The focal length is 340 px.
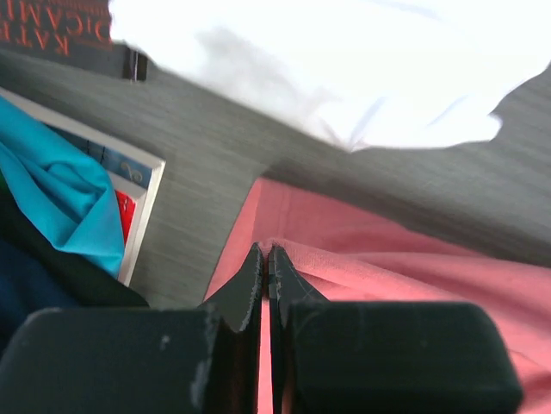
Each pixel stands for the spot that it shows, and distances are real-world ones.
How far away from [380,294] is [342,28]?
0.135 meters

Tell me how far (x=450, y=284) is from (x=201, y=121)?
0.667ft

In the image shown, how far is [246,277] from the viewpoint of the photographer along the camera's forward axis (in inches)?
4.11

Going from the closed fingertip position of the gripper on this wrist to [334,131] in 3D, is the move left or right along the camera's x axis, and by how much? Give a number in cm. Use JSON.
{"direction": "right", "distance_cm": 3.9}

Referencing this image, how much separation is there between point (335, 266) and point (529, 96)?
167 mm

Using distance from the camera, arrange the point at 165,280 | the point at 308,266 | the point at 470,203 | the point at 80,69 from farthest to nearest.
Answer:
the point at 165,280 > the point at 470,203 > the point at 80,69 > the point at 308,266

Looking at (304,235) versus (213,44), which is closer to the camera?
(213,44)

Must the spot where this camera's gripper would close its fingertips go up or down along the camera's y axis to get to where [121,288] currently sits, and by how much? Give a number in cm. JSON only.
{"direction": "down", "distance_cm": 3.8}

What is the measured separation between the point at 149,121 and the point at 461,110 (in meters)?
0.199

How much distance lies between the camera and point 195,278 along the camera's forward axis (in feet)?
0.955

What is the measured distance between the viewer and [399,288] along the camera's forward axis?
179mm

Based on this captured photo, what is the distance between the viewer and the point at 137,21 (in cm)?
16.9

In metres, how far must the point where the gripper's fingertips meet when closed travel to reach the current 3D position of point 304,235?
0.086

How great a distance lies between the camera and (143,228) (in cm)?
27.0

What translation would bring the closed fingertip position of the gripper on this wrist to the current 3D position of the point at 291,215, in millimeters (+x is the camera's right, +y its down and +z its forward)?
(14, -14, 83)

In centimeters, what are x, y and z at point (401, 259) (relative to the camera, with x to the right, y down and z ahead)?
(8.2, 3.3, 22.1)

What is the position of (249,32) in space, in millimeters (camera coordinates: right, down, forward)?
(-13, -88, 167)

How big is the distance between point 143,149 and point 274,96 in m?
0.112

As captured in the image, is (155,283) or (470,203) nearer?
(470,203)

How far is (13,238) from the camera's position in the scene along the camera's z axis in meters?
0.191

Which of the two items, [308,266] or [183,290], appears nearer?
[308,266]

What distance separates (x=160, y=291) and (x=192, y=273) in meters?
0.037

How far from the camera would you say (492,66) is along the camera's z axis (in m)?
0.172

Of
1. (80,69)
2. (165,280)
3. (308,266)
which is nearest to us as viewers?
(308,266)

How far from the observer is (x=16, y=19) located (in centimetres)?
20.3

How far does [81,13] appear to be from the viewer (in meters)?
0.201

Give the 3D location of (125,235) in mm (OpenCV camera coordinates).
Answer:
(-106, 19, 236)
